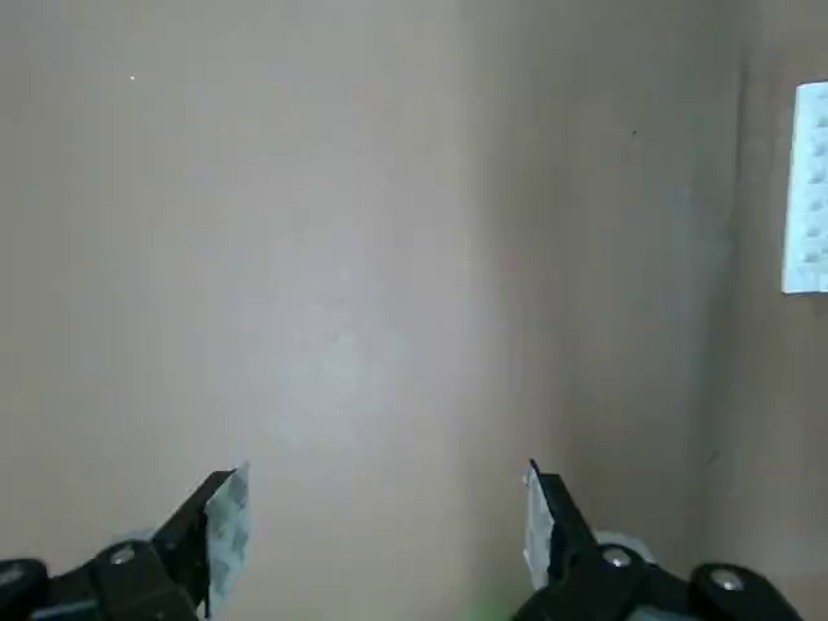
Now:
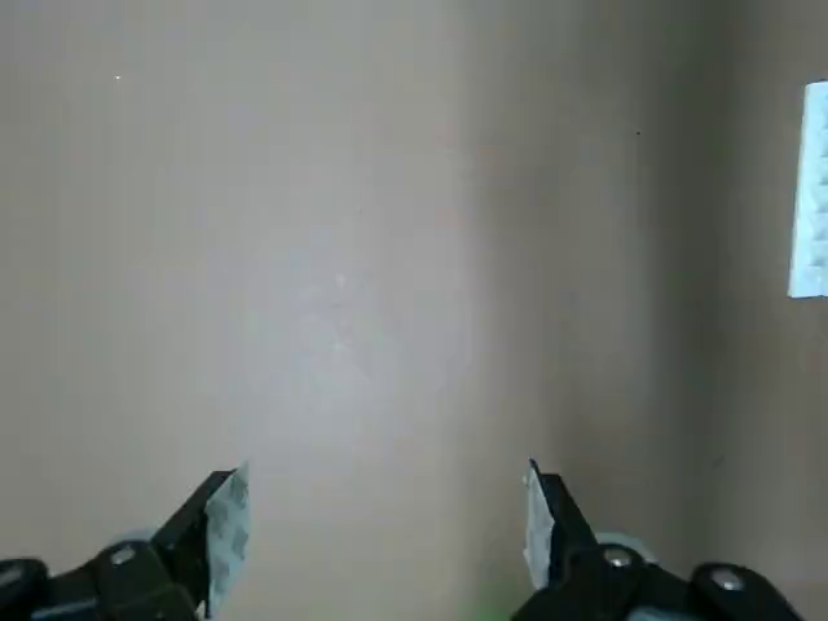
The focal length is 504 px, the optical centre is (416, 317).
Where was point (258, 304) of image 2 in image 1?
[260, 299]
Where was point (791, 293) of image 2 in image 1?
[784, 289]
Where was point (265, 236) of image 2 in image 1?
[268, 231]
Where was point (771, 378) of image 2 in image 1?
[765, 374]
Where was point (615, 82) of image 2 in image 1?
[611, 82]
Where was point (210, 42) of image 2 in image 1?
[216, 42]
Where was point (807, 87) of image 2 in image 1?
[799, 88]
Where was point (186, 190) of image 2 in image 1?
[191, 187]
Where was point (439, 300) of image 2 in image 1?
[438, 296]
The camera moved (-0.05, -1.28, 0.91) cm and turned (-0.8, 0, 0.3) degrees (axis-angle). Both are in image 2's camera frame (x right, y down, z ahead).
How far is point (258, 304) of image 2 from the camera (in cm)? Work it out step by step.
Same point in image 1: (260, 299)
Lens distortion: small
Corrected for the turn = (260, 299) rotated by (0.8, 0, -0.3) degrees = (260, 293)
Disparity in y = 293 − 304 = -11 px
Pixels from centre = 293 − 317 = -24 px
Depth = (focal length × move down − pixels from centre × move ahead) ÷ disparity = (504 × (-1.28) − (-24) × 0.91) ÷ (-11) = (-645.12 − (-21.84)) ÷ (-11) = -623.28 ÷ (-11) = 56.7 cm
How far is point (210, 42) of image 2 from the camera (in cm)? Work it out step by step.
Same point in image 1: (216, 42)
Lens distortion: small
Corrected for the turn = (216, 42) rotated by (0.8, 0, -0.3) degrees = (213, 34)
Disparity in y = 34 − 42 = -8 px, too small to triangulate
Depth ≈ 50.3 cm
